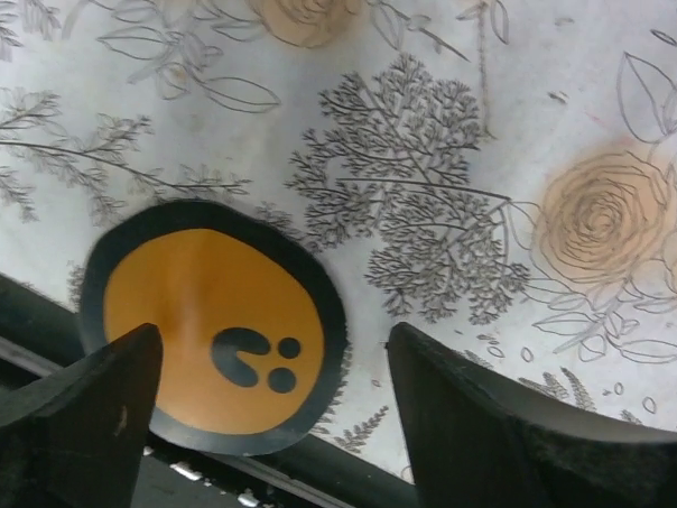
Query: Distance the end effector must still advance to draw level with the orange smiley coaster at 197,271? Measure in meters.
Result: 0.014 m
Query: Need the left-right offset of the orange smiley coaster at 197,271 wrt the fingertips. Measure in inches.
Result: 0.9 in to the left
